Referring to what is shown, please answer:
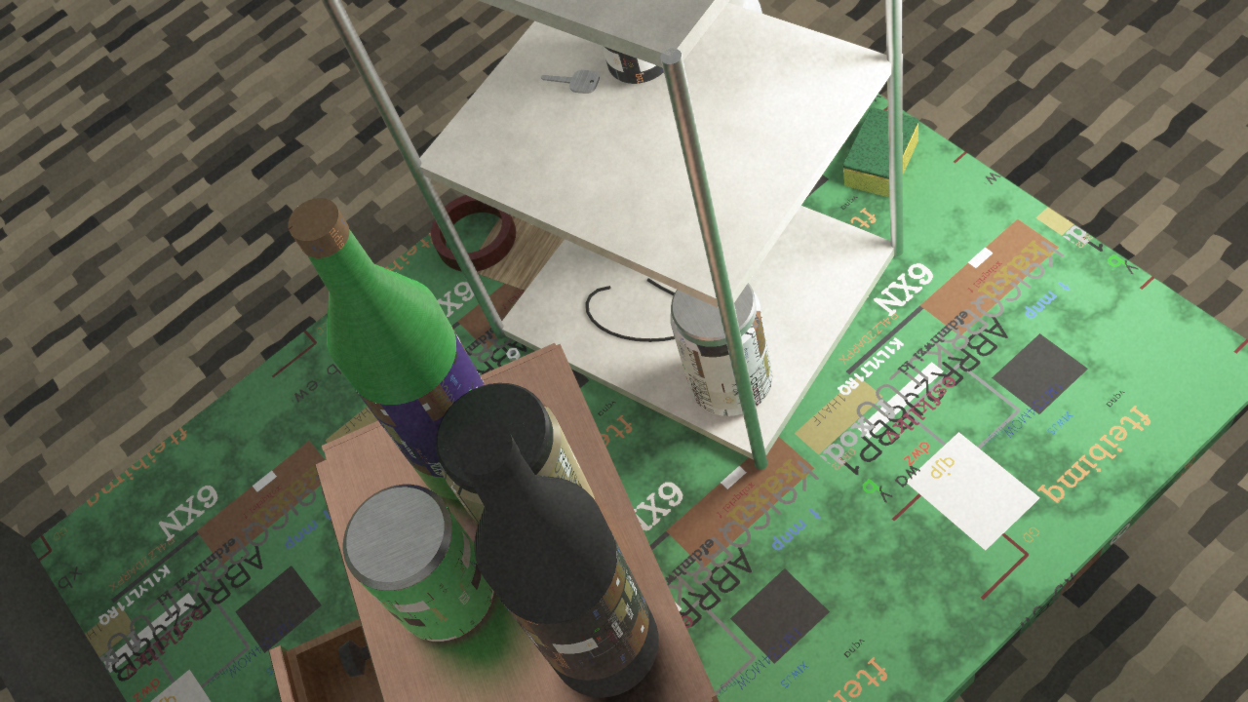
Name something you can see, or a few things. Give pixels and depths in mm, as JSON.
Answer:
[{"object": "key", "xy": [577, 81], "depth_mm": 1218}]

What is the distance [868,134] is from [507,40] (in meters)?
1.39

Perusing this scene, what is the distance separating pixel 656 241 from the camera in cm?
110.9

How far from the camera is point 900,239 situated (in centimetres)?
139.1

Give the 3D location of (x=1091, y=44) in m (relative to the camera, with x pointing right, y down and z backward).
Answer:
(0.867, -0.569, -2.398)

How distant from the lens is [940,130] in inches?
92.99

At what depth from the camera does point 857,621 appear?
121.9 centimetres

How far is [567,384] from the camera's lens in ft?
3.28

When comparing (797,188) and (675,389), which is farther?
(675,389)

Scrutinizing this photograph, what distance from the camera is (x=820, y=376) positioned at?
1359mm

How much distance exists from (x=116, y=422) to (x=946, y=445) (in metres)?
1.65

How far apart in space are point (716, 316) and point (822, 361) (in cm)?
18.4

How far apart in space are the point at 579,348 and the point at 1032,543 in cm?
51.0

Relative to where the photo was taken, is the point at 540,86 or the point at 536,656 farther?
the point at 540,86

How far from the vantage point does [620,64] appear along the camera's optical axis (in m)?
1.18

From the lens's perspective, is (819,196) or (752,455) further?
(819,196)

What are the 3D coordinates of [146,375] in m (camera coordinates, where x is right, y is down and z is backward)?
(-0.891, 0.046, -2.414)

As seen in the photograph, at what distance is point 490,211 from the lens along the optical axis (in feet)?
5.08
